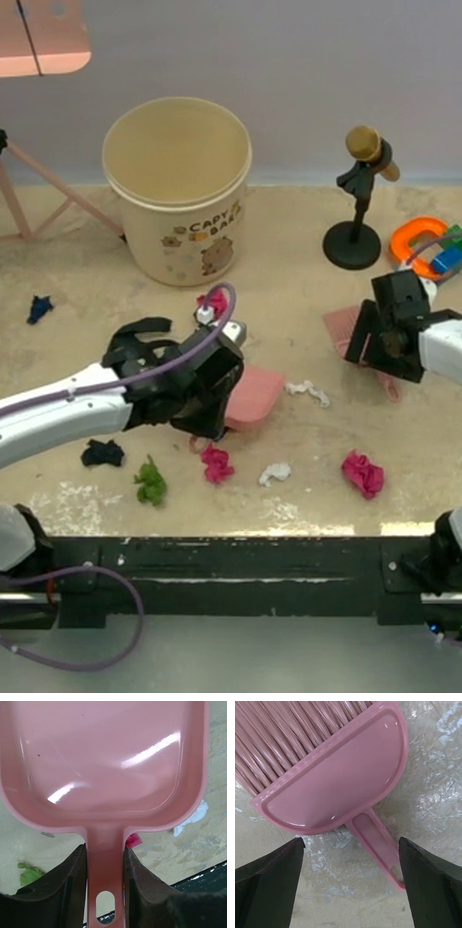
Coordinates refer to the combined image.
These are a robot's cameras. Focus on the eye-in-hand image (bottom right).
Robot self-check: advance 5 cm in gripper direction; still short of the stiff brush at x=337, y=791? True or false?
False

